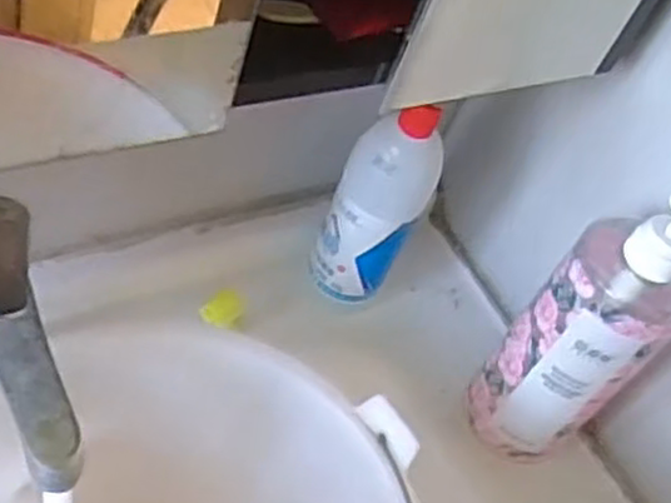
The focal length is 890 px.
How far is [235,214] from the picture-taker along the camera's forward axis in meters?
0.685

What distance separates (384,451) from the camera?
1.765ft

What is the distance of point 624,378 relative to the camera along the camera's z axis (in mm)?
577

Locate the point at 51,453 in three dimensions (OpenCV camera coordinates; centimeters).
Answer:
(-14.4, 10.3, 44.9)

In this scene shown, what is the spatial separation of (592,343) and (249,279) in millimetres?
268

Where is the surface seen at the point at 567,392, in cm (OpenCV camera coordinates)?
(15.4, 9.3, 58.9)

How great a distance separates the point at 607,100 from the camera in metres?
0.619

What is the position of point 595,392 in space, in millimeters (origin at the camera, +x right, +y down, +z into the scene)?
(170, 92, 582)

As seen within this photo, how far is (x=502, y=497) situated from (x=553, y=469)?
0.045m

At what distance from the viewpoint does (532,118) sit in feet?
2.211

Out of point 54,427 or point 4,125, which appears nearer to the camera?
point 54,427

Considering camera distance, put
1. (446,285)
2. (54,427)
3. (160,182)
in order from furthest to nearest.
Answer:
(446,285), (160,182), (54,427)

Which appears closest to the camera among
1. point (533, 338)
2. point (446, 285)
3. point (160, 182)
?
point (533, 338)

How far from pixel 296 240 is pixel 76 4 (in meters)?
1.269

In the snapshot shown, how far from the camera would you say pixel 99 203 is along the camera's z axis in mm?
633

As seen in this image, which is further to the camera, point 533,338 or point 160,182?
point 160,182

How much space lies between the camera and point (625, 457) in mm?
685

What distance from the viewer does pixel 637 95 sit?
0.603 metres

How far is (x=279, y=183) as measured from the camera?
2.230 ft

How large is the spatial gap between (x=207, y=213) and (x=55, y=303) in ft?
0.422

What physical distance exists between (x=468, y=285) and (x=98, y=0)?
1.281 metres

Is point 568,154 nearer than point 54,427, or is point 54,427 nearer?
point 54,427

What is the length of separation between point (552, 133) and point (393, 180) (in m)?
0.146
